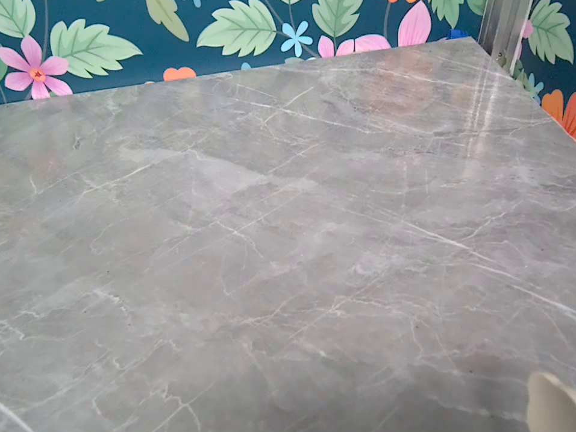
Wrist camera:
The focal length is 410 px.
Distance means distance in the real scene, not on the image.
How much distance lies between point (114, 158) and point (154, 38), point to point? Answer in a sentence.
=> My estimate is 148 millimeters.
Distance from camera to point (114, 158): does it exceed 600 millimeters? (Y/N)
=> N
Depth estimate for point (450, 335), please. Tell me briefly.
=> 191 millimeters.
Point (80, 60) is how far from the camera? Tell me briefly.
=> 426 millimeters from the camera.
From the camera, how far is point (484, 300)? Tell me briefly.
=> Depth: 203 millimeters.
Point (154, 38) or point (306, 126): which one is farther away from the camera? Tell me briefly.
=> point (154, 38)
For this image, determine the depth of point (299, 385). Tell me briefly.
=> 182 millimeters.
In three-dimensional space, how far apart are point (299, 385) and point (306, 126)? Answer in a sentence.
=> That's roughly 206 millimeters.
